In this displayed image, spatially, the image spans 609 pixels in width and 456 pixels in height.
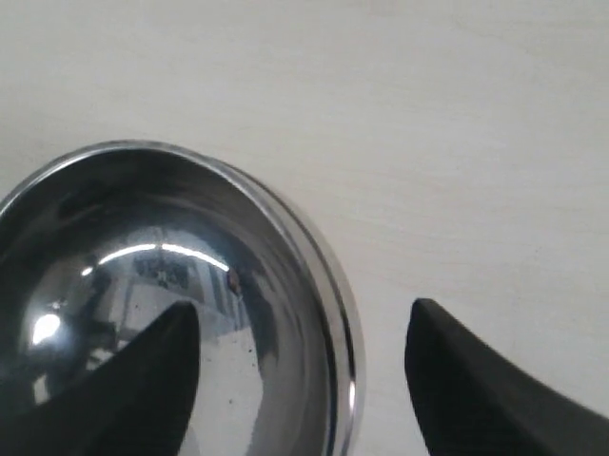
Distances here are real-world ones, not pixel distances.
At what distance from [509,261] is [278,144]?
11.1cm

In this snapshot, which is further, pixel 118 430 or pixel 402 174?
pixel 402 174

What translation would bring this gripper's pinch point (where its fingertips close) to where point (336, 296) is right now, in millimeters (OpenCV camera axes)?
(15, 6, 81)

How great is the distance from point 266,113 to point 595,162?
0.138 m

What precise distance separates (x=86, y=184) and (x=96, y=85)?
10.0 centimetres

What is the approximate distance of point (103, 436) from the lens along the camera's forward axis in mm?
68

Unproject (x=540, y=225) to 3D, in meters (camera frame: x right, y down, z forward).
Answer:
(0.090, 0.006, 0.179)

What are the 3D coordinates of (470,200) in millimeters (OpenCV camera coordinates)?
(67, -3, 188)

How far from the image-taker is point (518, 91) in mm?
188

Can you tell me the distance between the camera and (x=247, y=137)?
0.227m

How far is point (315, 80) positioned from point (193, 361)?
0.473 ft

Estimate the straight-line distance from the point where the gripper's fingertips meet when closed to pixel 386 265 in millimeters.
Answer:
84

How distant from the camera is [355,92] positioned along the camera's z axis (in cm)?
21.1

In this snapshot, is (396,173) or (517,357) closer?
(517,357)

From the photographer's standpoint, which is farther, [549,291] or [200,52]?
[200,52]

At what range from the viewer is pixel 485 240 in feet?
0.605

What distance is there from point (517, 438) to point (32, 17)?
33.1 centimetres

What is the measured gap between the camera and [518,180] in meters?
0.184

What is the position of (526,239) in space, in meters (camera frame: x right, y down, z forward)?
(0.085, 0.012, 0.180)

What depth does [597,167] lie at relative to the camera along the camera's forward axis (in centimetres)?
17.5

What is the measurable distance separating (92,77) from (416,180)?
0.621 ft

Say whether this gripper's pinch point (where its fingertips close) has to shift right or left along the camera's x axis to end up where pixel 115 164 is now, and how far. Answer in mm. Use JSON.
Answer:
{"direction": "left", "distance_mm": 71}

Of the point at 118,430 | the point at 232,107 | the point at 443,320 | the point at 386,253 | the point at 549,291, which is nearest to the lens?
the point at 118,430

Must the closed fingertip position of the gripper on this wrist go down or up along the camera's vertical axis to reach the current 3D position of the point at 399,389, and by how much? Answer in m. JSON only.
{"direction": "down", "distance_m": 0.040}

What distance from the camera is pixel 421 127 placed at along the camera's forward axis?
7.85 inches

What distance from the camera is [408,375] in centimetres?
11.7

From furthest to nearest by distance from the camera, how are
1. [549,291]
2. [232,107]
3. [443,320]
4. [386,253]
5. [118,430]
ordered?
1. [232,107]
2. [386,253]
3. [549,291]
4. [443,320]
5. [118,430]
